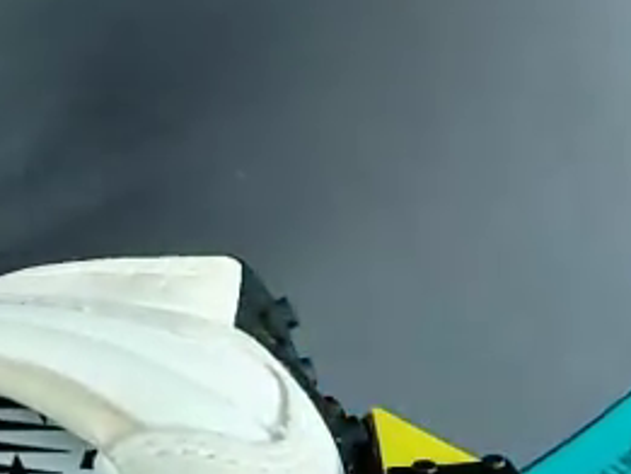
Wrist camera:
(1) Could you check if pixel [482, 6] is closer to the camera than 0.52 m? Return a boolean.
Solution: true
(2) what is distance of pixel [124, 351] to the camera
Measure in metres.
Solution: 0.076 m or so.
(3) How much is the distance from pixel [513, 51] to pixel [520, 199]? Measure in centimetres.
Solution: Approximately 9.5 cm.
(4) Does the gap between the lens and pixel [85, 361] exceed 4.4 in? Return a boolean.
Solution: false
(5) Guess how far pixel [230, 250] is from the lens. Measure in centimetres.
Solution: 26.7 cm from the camera.
